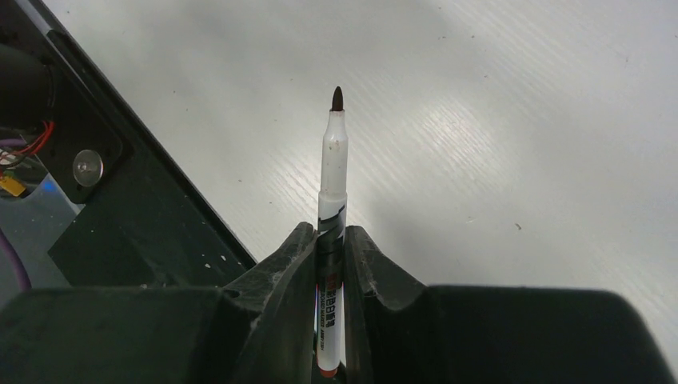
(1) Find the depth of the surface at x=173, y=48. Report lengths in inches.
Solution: 10
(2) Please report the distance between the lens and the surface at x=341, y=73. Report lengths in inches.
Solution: 9
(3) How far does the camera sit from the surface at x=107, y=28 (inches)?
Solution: 11
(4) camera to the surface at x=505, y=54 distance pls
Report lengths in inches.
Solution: 8
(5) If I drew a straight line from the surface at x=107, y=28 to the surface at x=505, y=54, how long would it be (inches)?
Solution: 12
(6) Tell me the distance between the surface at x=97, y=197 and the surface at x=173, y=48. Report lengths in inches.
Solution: 5
